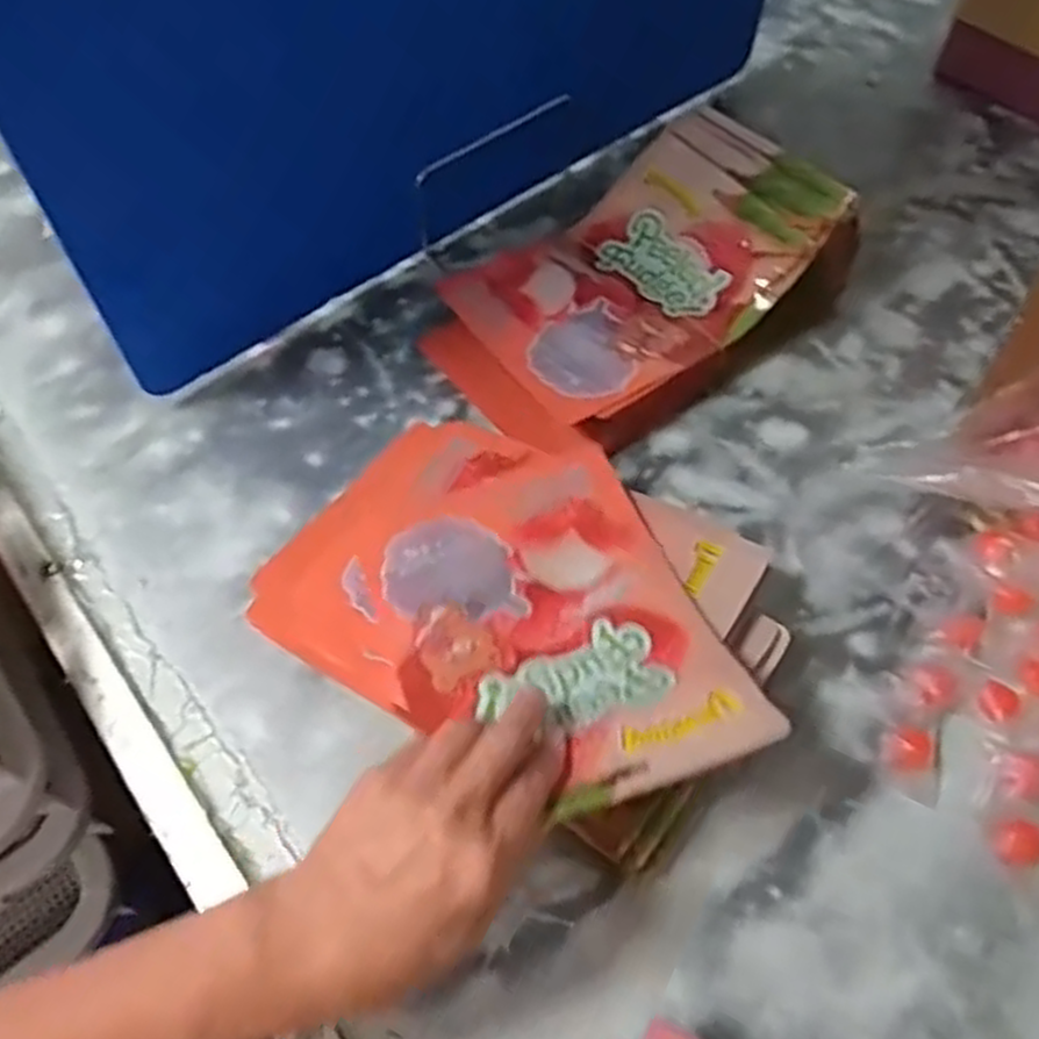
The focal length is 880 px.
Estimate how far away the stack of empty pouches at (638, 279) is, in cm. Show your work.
Edges: (475, 405), (799, 161)
Real size ≈ 27.9 cm
Size in the image = √((799 - 475)² + (405 - 161)²) = 406 px
Distance from the camera = focal length × real size / size in the image = 880 × 27.9 / 406 = 60.5 cm
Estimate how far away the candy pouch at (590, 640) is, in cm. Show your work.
Edges: (370, 699), (769, 699)
Real size ≈ 20.3 cm
Size in the image = 769 - 370 = 399 px
Distance from the camera = focal length × real size / size in the image = 880 × 20.3 / 399 = 44.8 cm
